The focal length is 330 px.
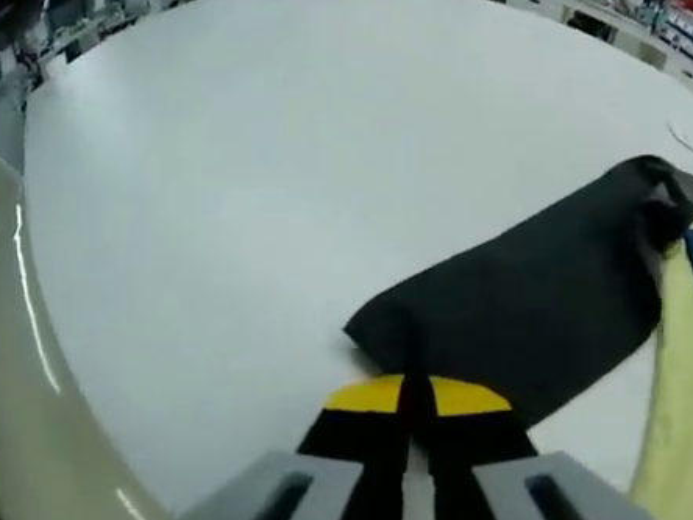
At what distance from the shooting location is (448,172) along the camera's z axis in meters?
0.207

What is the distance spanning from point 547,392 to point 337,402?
97 millimetres

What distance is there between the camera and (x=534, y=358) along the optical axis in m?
0.130

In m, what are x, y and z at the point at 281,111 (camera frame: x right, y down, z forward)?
(-0.061, -0.127, 0.264)

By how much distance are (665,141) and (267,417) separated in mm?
509

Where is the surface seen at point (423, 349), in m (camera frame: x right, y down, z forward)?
(0.033, 0.039, 0.138)

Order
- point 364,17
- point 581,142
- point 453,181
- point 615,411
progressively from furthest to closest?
point 364,17 → point 581,142 → point 453,181 → point 615,411

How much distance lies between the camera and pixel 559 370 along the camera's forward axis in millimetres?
124

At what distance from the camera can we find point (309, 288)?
6.35 inches

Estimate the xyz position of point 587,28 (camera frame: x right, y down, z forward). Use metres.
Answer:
(3.065, -3.146, 2.689)

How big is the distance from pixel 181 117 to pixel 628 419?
411mm

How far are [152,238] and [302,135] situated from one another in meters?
0.134

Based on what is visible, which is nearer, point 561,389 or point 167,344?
point 561,389

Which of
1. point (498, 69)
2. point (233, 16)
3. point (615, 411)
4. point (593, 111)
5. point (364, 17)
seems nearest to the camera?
point (615, 411)

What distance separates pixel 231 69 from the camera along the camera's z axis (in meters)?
0.343

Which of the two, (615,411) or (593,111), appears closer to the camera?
(615,411)

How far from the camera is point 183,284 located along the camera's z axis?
166mm

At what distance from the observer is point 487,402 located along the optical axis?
8.5 centimetres

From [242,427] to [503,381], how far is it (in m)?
0.115

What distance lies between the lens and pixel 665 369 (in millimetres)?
107

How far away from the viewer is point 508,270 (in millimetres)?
158

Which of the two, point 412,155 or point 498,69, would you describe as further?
point 498,69

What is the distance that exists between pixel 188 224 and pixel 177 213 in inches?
0.65
